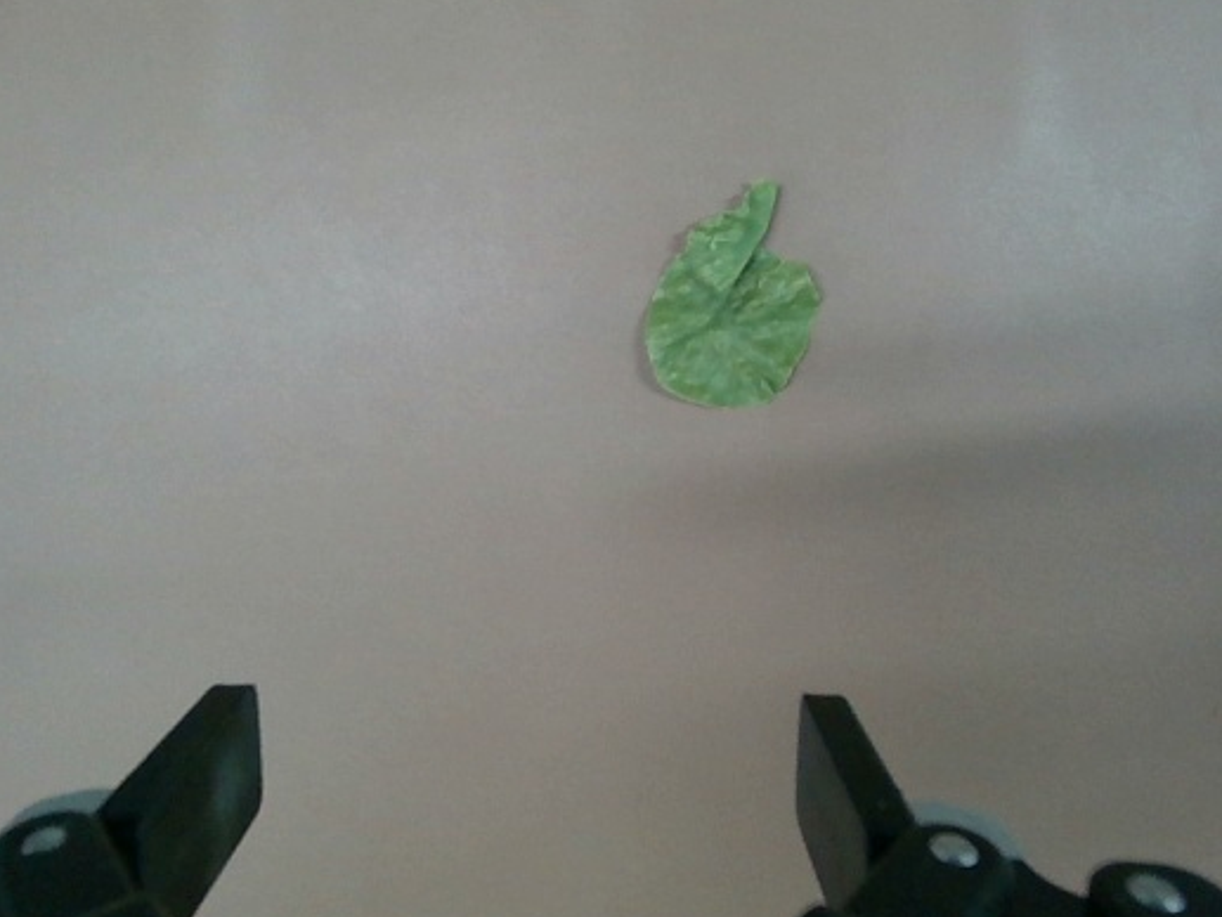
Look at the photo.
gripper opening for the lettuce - 11 cm.
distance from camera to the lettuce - 59 cm.
